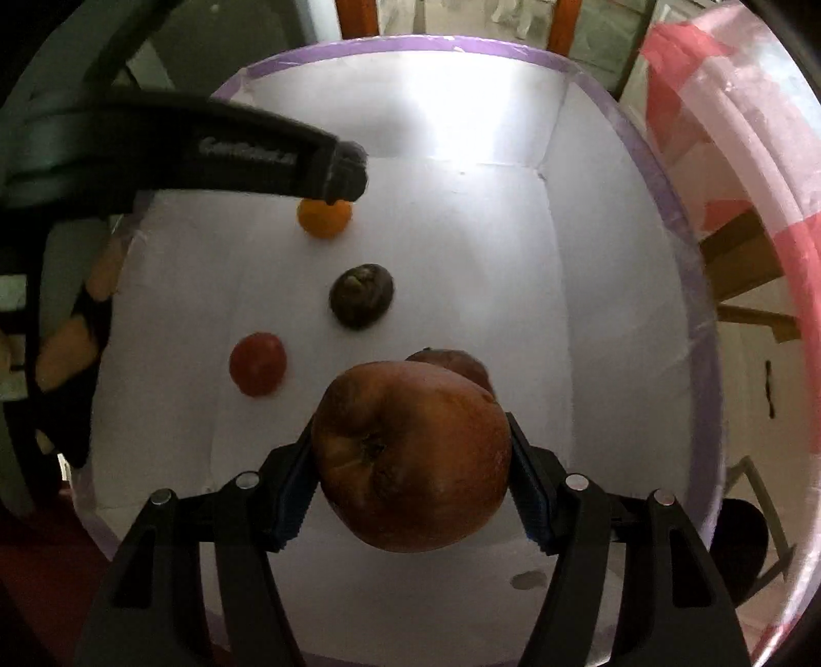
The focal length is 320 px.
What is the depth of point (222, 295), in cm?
19.2
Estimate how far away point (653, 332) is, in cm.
10.6
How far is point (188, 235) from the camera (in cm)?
15.3
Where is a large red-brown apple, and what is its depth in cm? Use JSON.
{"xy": [411, 462], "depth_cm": 7.3}
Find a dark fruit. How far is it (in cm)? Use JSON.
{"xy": [362, 295], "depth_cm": 18.0}
